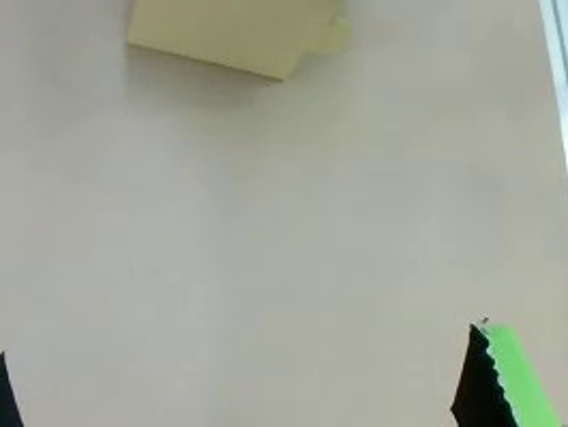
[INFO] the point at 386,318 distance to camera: 0.375 meters
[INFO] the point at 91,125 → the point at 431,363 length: 0.201 meters
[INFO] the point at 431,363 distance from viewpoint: 0.376 meters
